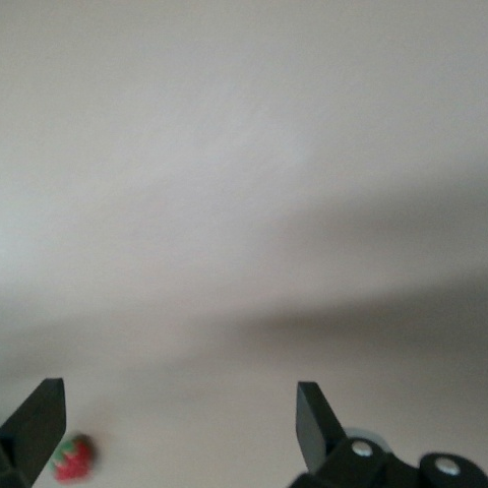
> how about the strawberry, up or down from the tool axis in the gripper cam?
Down
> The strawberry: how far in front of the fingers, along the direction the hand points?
0.151m
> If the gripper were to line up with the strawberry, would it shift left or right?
Left
